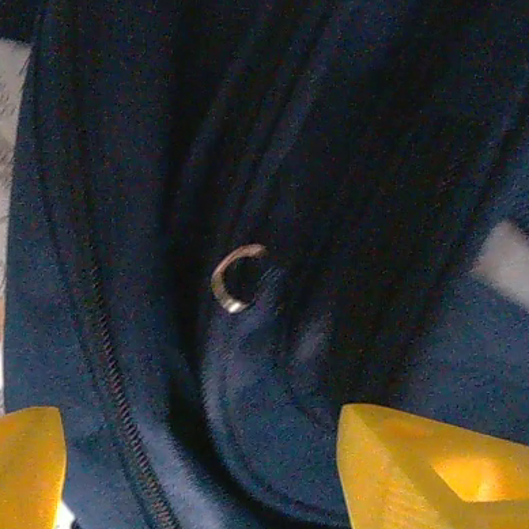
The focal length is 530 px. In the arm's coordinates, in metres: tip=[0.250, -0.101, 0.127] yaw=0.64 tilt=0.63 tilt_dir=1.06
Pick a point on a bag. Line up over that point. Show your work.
Bag: pixel (291, 108)
Going straight down, the gripper lands at: (127, 364)
Error right in the picture ≈ 0.030 m
Error up in the picture ≈ 0.056 m
Picture right, in the arm's axes = (cos(yaw), sin(yaw)) = (cos(0.64), sin(0.64)) = (0.802, 0.597)
Picture up, in the arm's axes = (-sin(yaw), cos(yaw)) = (-0.597, 0.802)
Move = error right · picture right + error up · picture up = 0.030 · (0.802, 0.597) + 0.056 · (-0.597, 0.802) = (-0.009, 0.063) m
Target = tip + move = (0.250, -0.101) + (-0.009, 0.063) = (0.241, -0.038) m
Length of the move = √((-0.009)² + 0.063²) = 0.064 m
Lined up to begin with (within 0.02 m)? 0.064 ≥ 0.02, so no
